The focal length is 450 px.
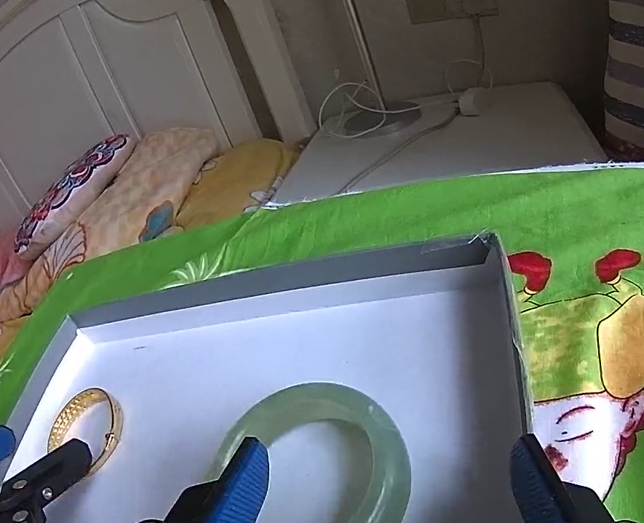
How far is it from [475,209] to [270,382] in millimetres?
158

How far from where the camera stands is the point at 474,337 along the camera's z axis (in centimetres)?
18.4

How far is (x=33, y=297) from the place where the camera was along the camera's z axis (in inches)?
32.94

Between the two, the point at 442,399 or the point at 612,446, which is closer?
the point at 612,446

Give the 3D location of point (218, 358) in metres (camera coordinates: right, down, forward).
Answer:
(-0.056, 0.051, 0.234)

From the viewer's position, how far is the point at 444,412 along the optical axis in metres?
0.161

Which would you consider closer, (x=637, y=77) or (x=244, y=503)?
(x=244, y=503)

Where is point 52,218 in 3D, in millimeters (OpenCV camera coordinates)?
(-558, -109, 804)

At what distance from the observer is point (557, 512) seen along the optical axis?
0.067 meters

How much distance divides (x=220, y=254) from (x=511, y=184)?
0.677 feet

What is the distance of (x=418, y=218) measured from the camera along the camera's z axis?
276 millimetres

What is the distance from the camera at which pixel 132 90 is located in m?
0.993

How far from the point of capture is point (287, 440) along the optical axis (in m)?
0.177

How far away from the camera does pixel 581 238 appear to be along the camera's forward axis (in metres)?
0.212

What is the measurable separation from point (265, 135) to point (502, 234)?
2.824ft

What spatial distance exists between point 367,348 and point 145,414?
12.7 cm

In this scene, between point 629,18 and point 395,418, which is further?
point 629,18

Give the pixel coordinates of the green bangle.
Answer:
[316,483]
